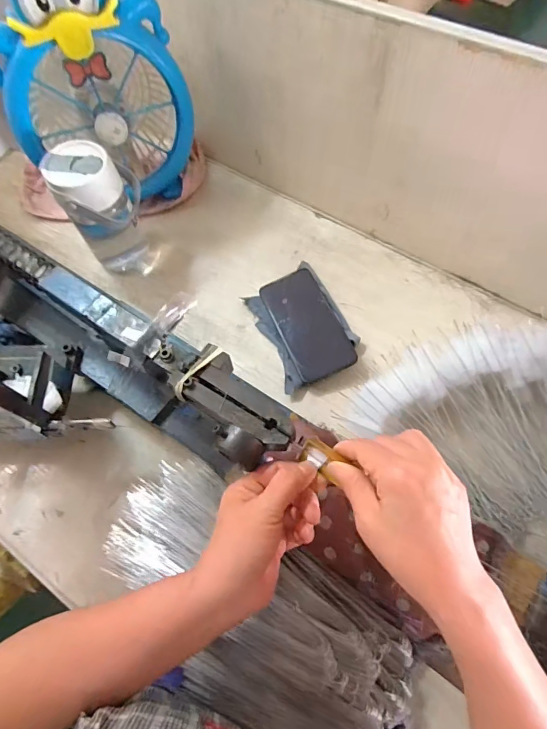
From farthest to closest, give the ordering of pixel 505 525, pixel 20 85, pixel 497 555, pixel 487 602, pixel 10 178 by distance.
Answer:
pixel 10 178 → pixel 20 85 → pixel 505 525 → pixel 497 555 → pixel 487 602

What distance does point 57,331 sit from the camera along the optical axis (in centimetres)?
52.8

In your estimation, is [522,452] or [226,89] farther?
[226,89]

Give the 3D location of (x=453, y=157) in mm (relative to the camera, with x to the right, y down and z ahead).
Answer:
(211, -243, 483)

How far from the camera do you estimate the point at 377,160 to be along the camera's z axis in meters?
0.537

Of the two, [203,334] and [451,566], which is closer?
[451,566]

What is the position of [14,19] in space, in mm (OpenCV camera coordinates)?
(-274, -366, 452)

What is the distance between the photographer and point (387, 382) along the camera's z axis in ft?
1.514

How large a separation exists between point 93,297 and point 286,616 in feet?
1.156

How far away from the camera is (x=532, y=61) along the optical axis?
0.371 metres

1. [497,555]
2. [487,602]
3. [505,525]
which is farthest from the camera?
[505,525]

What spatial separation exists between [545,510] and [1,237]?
0.659 metres

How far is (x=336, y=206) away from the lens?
2.076 feet

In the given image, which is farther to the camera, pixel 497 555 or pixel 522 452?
pixel 522 452

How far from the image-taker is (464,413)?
0.471m

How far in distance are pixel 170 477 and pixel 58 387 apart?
160 mm

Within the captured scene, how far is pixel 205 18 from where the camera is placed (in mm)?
531

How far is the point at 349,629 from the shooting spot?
368mm

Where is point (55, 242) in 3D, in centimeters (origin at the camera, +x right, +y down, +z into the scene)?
(-33.2, -18.6, 64.0)

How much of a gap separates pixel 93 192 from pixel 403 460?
46.1 centimetres

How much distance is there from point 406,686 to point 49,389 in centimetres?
45.6

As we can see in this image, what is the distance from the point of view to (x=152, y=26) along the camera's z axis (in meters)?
0.516

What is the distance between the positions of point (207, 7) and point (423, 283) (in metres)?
0.445
